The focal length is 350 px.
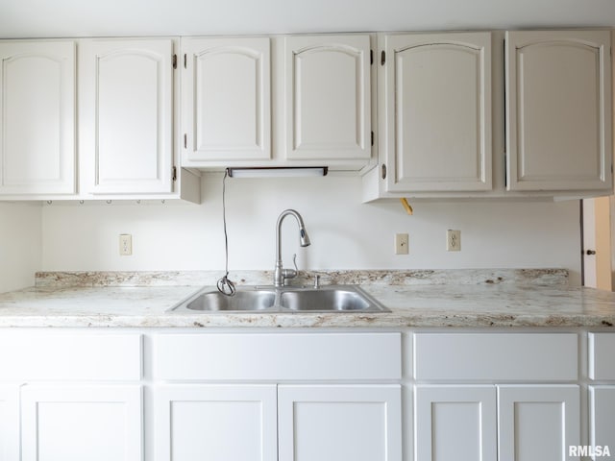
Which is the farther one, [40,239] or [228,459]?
[40,239]

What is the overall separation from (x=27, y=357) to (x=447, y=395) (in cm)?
145

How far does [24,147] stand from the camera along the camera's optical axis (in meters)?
1.53

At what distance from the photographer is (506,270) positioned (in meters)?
1.82

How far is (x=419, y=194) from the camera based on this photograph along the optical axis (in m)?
1.51

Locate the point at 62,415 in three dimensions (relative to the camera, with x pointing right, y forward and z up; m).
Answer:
(-0.85, 1.22, -0.64)

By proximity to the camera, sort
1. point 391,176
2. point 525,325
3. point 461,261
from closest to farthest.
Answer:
point 525,325, point 391,176, point 461,261

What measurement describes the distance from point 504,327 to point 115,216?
1.85 m

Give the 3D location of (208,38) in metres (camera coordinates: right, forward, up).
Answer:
(-0.43, 1.52, 0.83)

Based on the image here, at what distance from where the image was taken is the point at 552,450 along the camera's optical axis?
119 centimetres

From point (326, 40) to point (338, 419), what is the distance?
149 cm

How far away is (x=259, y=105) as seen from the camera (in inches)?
59.6

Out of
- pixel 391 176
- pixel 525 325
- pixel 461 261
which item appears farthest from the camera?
pixel 461 261

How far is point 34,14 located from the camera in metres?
1.43

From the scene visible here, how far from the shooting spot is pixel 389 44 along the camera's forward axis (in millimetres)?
1504

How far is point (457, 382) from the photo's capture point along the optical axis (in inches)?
47.1

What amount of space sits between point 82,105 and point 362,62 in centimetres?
123

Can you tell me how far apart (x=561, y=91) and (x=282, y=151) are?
1200 millimetres

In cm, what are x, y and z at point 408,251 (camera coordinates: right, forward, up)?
(53, 185, -11)

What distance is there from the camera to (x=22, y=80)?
1535mm

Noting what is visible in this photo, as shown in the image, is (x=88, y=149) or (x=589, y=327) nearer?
(x=589, y=327)

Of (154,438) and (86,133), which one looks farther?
(86,133)

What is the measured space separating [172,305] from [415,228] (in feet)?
4.05
